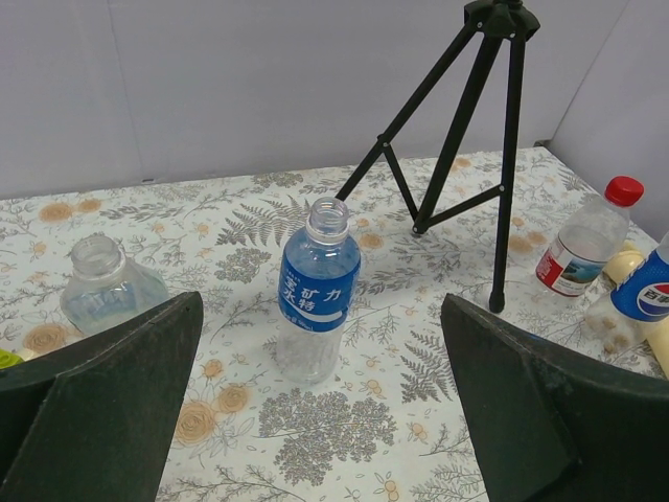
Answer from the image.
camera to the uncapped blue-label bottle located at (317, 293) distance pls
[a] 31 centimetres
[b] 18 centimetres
a

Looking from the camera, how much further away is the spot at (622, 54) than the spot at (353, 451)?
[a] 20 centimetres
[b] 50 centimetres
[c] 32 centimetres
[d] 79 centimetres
c

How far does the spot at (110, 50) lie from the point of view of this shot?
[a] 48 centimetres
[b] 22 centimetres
a

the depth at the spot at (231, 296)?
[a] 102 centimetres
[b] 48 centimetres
b

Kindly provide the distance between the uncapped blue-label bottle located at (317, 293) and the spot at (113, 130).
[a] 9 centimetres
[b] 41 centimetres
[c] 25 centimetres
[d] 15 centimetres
b

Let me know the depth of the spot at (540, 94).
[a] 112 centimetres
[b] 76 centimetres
b

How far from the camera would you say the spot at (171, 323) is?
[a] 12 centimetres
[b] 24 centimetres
a

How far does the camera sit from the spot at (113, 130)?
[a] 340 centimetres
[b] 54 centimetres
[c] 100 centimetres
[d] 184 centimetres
b

